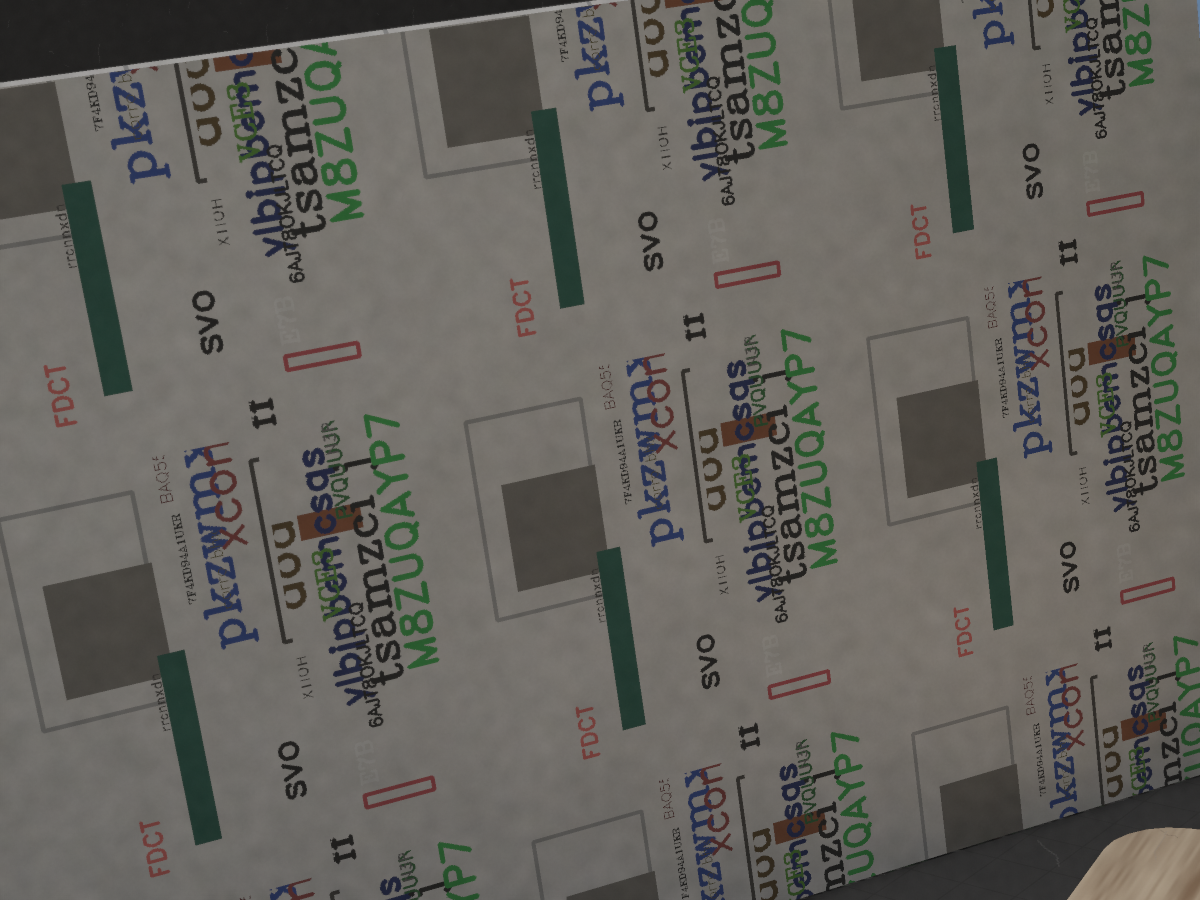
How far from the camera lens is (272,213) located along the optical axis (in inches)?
12.94

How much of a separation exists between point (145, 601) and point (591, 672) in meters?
0.087

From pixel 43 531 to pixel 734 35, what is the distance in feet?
0.512

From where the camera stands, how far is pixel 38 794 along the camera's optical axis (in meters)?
0.330

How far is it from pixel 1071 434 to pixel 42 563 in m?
0.209

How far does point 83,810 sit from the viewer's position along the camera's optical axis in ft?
1.094

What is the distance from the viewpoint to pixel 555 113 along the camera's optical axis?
344mm

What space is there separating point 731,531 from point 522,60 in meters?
0.100

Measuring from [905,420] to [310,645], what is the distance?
128mm

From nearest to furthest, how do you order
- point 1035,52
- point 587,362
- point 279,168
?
point 279,168 < point 587,362 < point 1035,52

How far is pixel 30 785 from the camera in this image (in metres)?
0.330

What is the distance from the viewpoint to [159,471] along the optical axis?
32.9cm

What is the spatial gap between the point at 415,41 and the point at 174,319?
2.57 inches

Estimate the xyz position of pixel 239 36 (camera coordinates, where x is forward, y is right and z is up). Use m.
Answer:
(0.545, -0.106, 0.121)

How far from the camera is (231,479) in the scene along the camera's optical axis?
0.333 meters

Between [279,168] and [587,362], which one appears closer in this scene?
[279,168]

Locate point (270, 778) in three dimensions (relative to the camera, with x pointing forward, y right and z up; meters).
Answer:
(0.344, -0.061, -0.061)

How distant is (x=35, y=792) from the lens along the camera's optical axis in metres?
0.330

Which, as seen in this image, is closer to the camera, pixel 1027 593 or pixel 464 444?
pixel 464 444

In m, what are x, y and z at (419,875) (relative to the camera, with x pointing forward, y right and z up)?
(0.357, -0.035, -0.082)

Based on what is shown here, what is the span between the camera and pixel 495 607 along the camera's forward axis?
0.354 meters

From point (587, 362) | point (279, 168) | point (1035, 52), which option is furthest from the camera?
point (1035, 52)

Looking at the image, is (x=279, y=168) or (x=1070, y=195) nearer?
(x=279, y=168)
